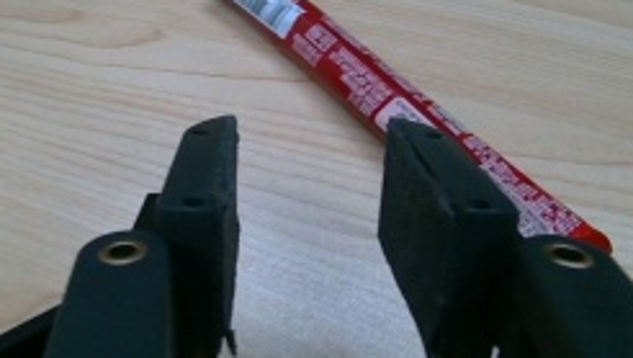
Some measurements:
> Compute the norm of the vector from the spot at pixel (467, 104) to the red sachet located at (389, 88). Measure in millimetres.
Roughly 31 mm.
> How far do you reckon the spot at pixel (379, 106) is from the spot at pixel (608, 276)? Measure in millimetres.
Somewhere around 103 mm.
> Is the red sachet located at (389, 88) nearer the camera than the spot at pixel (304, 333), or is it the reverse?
The spot at pixel (304, 333) is closer.
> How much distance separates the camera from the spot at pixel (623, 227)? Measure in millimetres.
The depth is 163 mm.
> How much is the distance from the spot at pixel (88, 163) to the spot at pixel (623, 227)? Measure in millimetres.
Roughly 154 mm in a straight line.
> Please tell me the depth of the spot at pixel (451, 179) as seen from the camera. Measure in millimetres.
Looks like 84 mm.
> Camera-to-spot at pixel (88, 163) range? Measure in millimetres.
Its depth is about 162 mm.
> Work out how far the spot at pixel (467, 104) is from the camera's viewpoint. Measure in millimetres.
The depth is 184 mm.
